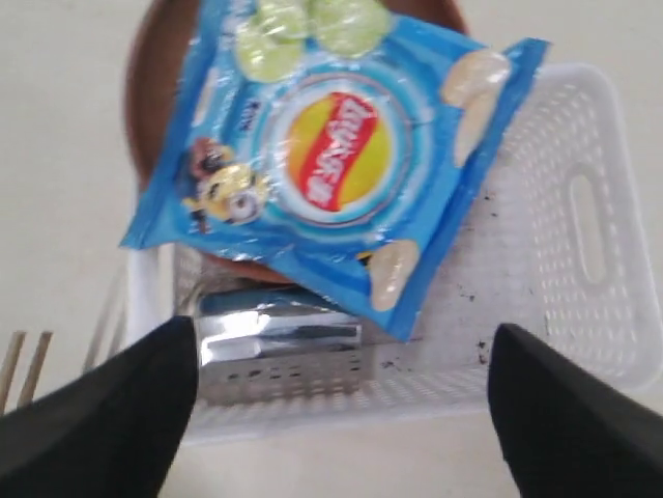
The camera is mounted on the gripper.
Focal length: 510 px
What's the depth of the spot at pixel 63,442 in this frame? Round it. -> About 3 inches
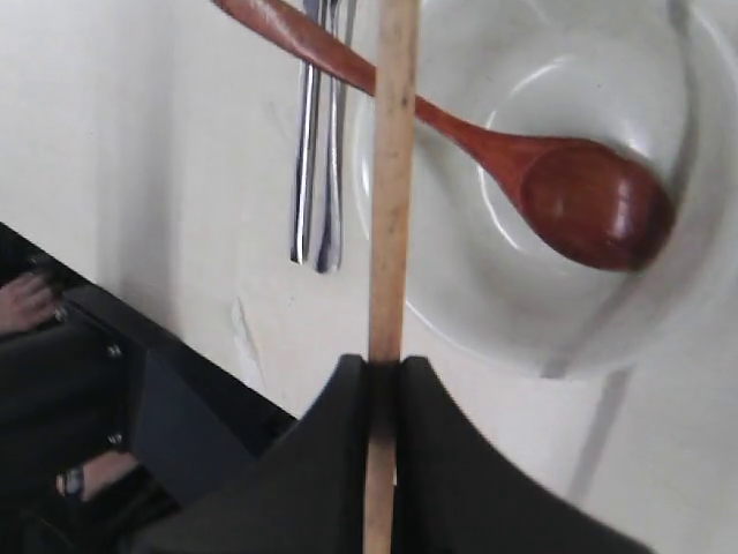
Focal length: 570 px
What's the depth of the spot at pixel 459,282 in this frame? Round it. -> About 10 inches
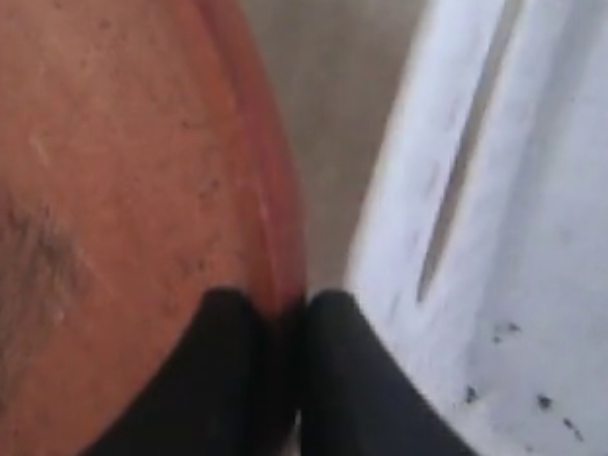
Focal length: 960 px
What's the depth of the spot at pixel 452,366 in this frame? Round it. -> About 8 inches
